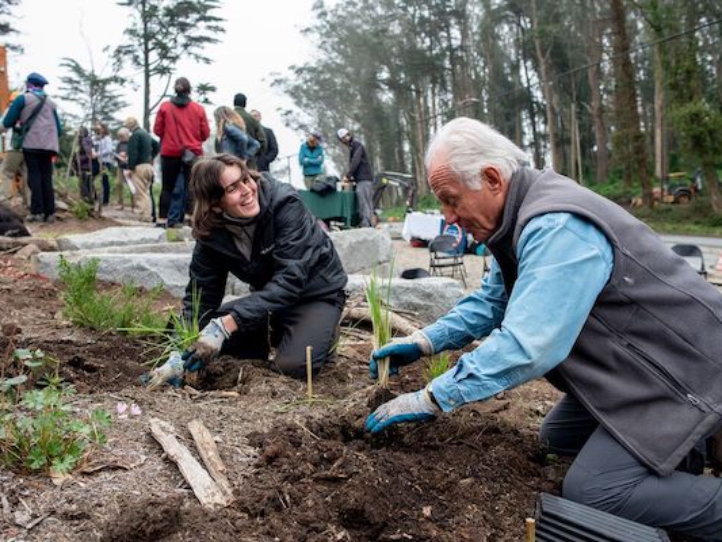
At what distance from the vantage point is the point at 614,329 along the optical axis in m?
2.15

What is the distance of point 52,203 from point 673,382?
8629 millimetres

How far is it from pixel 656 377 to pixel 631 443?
0.73 ft

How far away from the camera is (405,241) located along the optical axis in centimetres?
1657

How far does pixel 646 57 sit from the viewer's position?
4250 cm

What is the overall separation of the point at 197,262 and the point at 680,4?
111 feet

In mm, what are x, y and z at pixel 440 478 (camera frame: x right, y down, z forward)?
(264, 689, 2246)

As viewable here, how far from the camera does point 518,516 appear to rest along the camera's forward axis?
2.12m

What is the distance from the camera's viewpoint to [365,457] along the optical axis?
2257 millimetres

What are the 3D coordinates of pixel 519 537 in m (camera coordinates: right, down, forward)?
(0.47, 0.79, 2.01)

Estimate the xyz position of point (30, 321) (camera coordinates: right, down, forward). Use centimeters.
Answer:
(-210, 32, 424)

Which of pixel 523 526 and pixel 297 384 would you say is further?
pixel 297 384

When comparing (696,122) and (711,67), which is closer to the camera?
(696,122)

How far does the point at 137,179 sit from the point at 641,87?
1631 inches

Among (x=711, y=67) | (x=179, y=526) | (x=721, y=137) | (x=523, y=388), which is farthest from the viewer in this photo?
(x=711, y=67)

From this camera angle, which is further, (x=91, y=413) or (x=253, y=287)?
(x=253, y=287)

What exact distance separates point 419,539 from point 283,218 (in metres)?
1.98

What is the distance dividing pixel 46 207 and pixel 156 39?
14.0 meters

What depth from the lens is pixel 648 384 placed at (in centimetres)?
213

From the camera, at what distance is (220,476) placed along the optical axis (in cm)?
220

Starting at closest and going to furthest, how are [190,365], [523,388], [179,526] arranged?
[179,526]
[190,365]
[523,388]

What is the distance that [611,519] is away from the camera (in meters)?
1.95

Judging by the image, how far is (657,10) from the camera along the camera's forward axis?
76.4 ft
